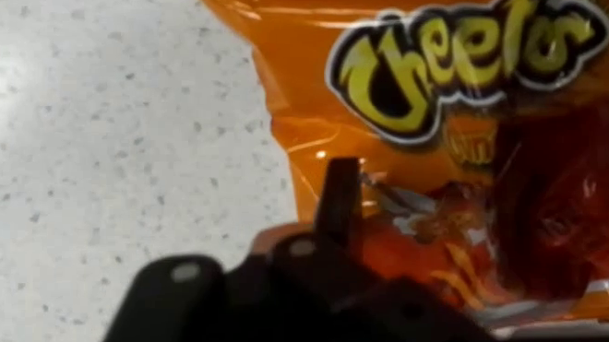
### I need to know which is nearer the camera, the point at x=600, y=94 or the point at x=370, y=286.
the point at x=370, y=286

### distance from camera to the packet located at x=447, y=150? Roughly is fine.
~15 centimetres

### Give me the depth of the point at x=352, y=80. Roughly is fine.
~15 centimetres

